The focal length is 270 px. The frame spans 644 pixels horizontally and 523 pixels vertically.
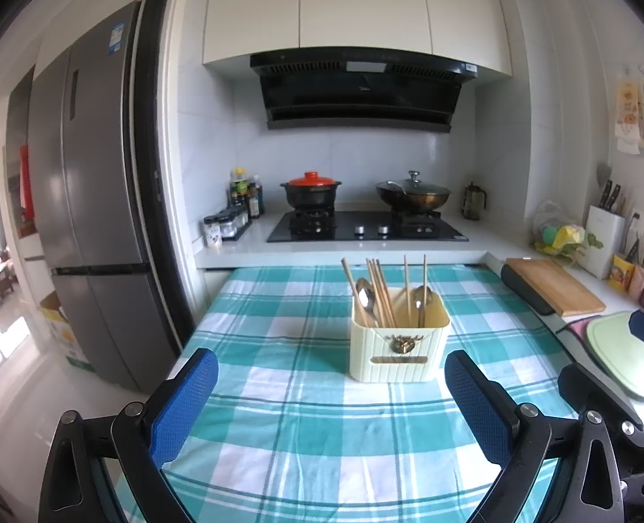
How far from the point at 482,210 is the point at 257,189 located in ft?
3.765

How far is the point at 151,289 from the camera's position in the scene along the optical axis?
34.51 inches

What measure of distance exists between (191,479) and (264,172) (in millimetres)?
1331

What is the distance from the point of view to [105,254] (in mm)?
838

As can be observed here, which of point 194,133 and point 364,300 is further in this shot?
point 194,133

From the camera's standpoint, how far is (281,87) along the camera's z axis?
100.1 centimetres

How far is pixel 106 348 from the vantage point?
1051mm

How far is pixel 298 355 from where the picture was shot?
52.0cm

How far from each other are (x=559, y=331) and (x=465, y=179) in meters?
1.077

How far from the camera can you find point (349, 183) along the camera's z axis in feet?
4.432

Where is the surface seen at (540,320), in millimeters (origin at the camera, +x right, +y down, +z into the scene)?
(587, 151, 541)

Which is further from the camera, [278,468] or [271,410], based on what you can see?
[271,410]

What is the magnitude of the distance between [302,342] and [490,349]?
0.412m

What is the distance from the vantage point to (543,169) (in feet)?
2.557

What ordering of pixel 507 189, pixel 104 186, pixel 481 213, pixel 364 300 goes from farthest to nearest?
pixel 481 213, pixel 507 189, pixel 104 186, pixel 364 300

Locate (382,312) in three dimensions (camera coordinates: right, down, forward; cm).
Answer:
(11.2, 9.4, 48.6)

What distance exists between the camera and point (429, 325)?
0.465m

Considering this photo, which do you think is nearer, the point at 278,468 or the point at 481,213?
the point at 278,468

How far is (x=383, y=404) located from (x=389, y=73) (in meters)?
1.196

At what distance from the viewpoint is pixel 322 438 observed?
343 mm

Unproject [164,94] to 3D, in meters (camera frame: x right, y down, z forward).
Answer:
(-0.481, -0.515, 0.605)

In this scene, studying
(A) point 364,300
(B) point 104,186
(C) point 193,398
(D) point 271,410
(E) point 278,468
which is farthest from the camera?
(B) point 104,186

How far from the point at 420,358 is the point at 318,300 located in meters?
0.354
